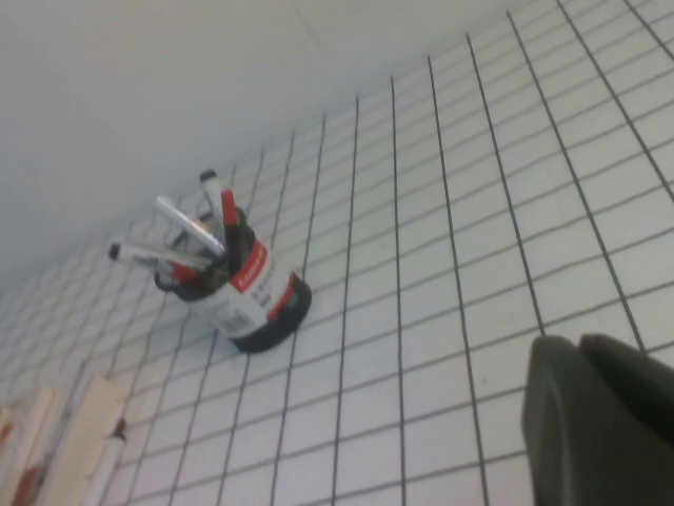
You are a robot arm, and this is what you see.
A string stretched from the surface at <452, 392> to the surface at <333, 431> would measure 0.088 m.
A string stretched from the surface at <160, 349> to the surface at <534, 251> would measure 0.379 m.
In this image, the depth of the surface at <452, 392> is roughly 0.395 m.
